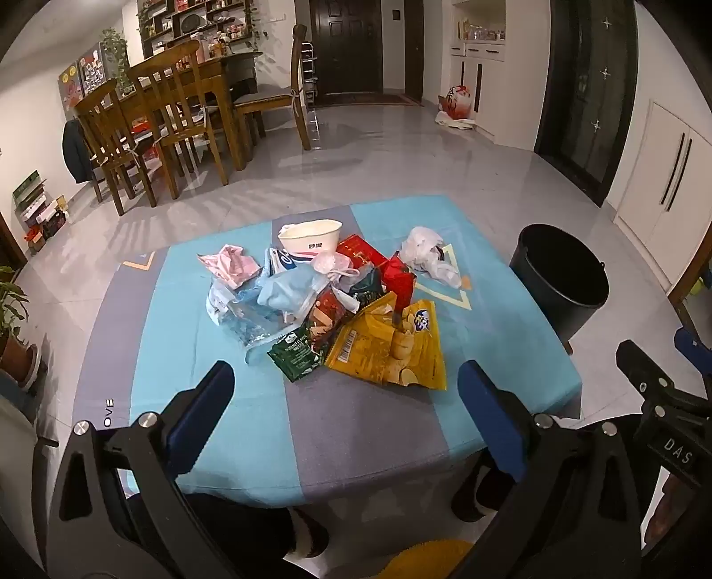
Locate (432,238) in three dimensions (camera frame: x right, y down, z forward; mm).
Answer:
(134, -76, 405)

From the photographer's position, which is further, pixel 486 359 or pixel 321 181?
pixel 321 181

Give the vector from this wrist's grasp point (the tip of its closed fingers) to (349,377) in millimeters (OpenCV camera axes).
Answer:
(5, 76, 191)

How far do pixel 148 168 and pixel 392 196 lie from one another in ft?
8.103

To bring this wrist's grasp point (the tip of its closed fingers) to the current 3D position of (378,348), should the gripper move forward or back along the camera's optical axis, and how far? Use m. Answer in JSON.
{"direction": "forward", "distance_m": 0.172}

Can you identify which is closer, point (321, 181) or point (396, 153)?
point (321, 181)

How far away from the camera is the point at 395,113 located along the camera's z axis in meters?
2.425

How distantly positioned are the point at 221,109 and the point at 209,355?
1572 mm

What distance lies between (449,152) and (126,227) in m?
2.219

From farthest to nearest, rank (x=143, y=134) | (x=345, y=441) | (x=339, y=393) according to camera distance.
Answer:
(x=143, y=134) → (x=339, y=393) → (x=345, y=441)

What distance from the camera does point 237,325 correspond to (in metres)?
0.364

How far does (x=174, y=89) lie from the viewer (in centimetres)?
96.9

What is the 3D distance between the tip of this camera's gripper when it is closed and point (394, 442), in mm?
195

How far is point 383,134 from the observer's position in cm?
189.7

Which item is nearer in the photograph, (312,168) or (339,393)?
(339,393)

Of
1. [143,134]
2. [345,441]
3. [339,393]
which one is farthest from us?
[143,134]

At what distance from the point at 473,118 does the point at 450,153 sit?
958 millimetres

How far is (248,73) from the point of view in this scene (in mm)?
1569

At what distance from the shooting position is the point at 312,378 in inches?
12.79

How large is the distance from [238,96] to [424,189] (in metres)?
1.632

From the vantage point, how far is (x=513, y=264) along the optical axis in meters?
0.431

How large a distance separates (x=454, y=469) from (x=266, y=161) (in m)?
1.860

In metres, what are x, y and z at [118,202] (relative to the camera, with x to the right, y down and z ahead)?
(-1.642, -0.612, 1.391)

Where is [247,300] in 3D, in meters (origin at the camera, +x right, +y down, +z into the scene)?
(-0.139, 0.019, 0.367)

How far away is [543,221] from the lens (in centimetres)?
109.1

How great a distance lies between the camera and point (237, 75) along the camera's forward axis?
4.575 feet

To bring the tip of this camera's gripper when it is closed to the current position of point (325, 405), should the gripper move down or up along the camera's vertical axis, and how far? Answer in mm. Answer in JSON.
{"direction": "down", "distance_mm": 103}
